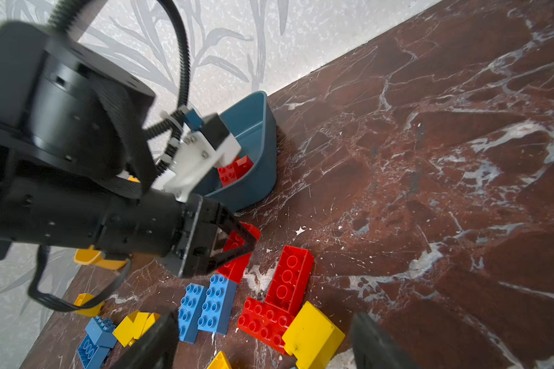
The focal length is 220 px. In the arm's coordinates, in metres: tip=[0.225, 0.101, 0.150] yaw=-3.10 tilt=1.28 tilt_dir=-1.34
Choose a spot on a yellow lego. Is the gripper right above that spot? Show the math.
Yellow lego: at (311, 337)
Spot straight below the gripper: (353, 367)
Offset right in the picture: about -0.020 m
Offset up in the picture: about 0.017 m
Picture right, in the arm's axes = (cos(yaw), sin(yaw)) = (cos(-3.10), sin(-3.10)) = (-0.999, -0.042)
Picture up, in the arm's axes = (-sin(yaw), cos(yaw)) = (0.042, -0.999)
Move = offset right * picture right + offset up * picture up = -0.020 * (-0.999, -0.042) + 0.017 * (0.042, -0.999) = (0.021, -0.016) m
Goal = tip + move = (0.225, 0.101) + (0.021, -0.016) = (0.246, 0.085) m
Length of the move = sqrt(0.021^2 + (-0.016)^2) = 0.026 m
Lined up (within 0.02 m)? 0.026 >= 0.02, so no
